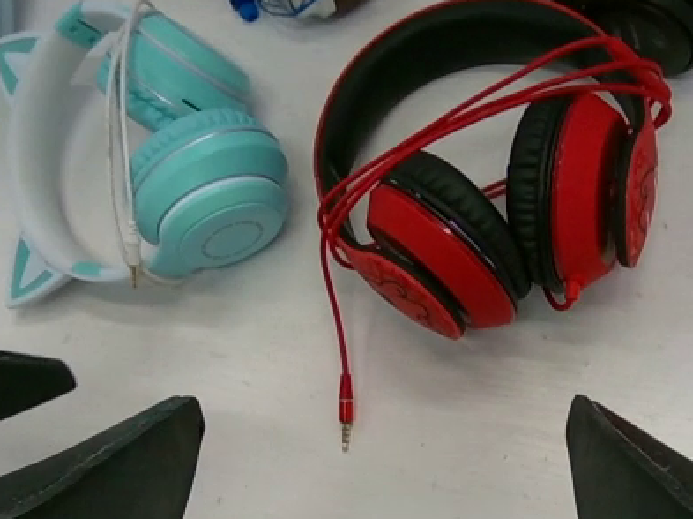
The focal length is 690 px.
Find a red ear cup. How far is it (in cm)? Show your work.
Pixel: (429, 214)
Endpoints: (385, 177), (521, 297)
Span in pixels = √((521 - 385)² + (297 - 177)²) = 181 px
Real span ≈ 7.8 cm
Depth = focal length · real span / span in pixels = 690 · 7.8 / 181 = 29.7 cm
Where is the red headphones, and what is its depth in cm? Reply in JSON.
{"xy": [455, 267], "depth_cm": 28.1}
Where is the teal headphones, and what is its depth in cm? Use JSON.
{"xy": [205, 198], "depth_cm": 32.9}
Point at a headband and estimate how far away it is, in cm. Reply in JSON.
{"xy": [471, 30], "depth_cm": 37.0}
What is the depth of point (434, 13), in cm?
36.7
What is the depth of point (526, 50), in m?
0.371
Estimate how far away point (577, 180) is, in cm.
27.4
